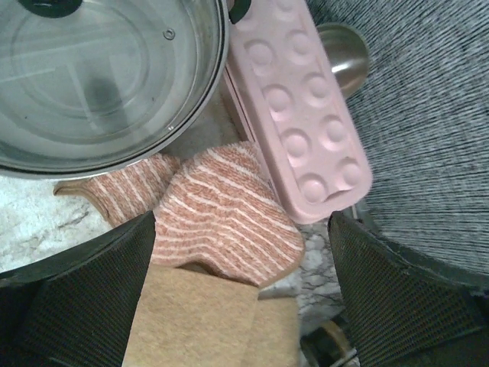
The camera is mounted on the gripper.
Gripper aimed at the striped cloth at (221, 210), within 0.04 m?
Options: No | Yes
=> No
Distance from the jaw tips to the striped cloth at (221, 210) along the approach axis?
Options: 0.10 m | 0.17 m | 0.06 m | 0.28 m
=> 0.06 m
